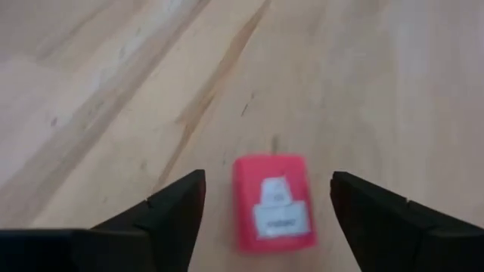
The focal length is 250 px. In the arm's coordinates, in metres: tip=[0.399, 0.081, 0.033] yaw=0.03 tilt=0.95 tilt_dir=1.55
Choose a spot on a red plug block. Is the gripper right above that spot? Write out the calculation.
Red plug block: pixel (274, 225)
Going straight down, the gripper lands at: (266, 178)
Offset right in the picture ≈ 0.002 m
Offset up in the picture ≈ -0.020 m
Picture right, in the arm's axes = (cos(yaw), sin(yaw)) = (cos(0.03), sin(0.03)) = (1.000, 0.030)
Picture up, in the arm's axes = (-sin(yaw), cos(yaw)) = (-0.030, 1.000)
Move = offset right × picture right + offset up × picture up = 0.002 × (1.000, 0.030) + (-0.020) × (-0.030, 1.000) = (0.003, -0.020) m
Target = tip + move = (0.399, 0.081) + (0.003, -0.020) = (0.402, 0.061) m
Length of the move = √(0.003² + (-0.020)²) = 0.02022 m
Lined up (within 0.02 m)? 0.02022 ≥ 0.02, so no
